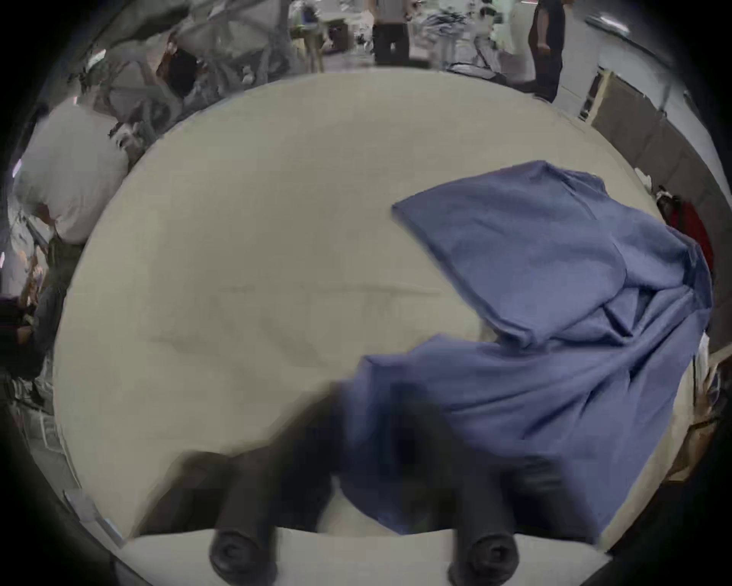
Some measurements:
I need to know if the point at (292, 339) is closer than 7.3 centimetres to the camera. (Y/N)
N.

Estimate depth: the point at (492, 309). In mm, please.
119 millimetres.

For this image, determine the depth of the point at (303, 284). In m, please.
0.133 metres.

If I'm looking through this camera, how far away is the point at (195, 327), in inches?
4.9 inches.

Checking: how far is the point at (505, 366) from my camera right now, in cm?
10.4 centimetres.

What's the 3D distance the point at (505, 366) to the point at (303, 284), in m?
0.132 metres.

